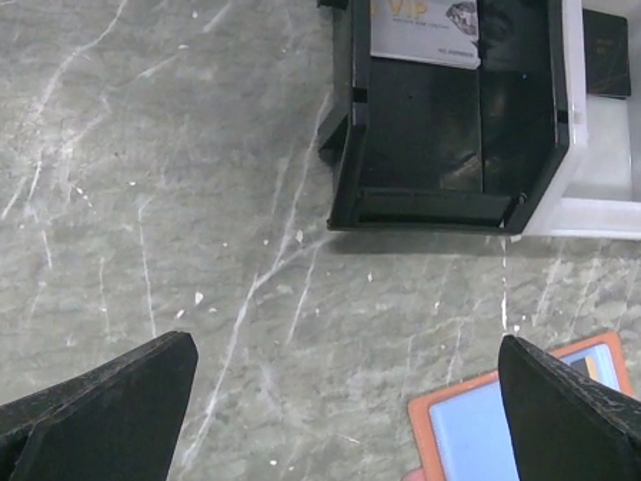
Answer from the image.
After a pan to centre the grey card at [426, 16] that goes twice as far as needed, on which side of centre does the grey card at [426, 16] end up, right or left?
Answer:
Left
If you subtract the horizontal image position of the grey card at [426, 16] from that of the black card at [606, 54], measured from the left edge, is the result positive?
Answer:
Yes
